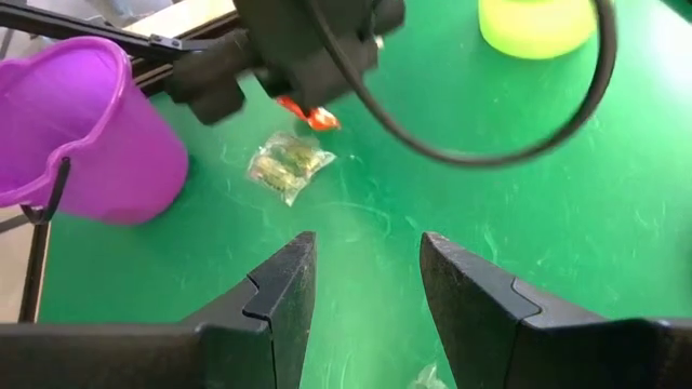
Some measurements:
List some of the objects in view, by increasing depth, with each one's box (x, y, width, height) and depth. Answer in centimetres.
1. yellow-green plastic container: [479, 0, 117, 59]; 31.0 cm
2. clear plastic packet: [248, 133, 87, 73]; 35.4 cm
3. purple bucket: [0, 37, 188, 187]; 35.4 cm

